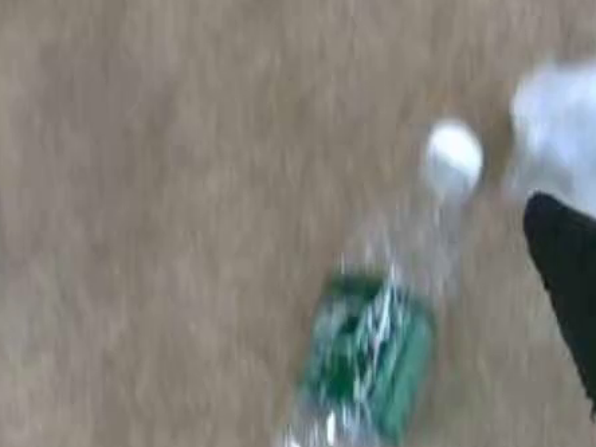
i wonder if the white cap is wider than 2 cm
yes

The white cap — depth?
approx. 38.8 cm

